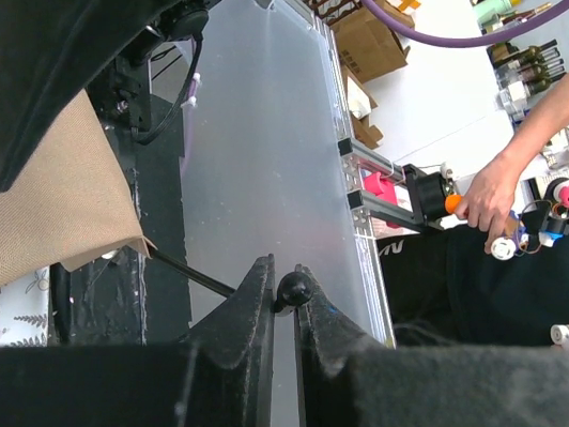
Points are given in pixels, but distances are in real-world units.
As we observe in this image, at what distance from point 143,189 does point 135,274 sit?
85 millimetres

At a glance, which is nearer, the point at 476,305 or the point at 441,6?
the point at 476,305

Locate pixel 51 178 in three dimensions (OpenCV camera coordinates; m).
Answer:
(-0.115, -0.017, 0.208)

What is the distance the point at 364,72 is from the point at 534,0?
981mm

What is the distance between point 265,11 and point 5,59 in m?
0.696

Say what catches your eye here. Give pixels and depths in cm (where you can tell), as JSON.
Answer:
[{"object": "tan fabric", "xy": [31, 196], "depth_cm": 19.3}, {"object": "thin black pole", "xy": [186, 271]}]

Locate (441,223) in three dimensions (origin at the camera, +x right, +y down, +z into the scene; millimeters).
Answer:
(389, 24, 1035)

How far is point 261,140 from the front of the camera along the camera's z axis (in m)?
0.606

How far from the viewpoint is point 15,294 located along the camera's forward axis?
29.7cm

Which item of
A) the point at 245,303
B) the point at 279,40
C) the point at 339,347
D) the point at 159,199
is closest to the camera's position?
the point at 339,347

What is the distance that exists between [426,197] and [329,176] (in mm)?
332

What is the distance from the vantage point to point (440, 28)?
87.35 inches

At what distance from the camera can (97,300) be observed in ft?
1.134

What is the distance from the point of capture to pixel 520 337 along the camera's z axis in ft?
2.784

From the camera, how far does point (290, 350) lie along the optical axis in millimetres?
519

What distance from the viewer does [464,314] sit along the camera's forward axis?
92.7 centimetres

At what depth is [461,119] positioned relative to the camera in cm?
208.2

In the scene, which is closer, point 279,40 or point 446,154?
point 279,40
